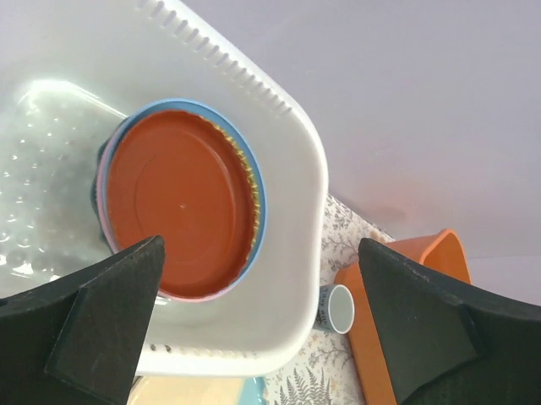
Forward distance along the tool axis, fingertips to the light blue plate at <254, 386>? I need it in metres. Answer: Looks like 0.011 metres.
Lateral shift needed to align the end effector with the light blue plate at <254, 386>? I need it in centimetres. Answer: Approximately 1.0 centimetres to the left.
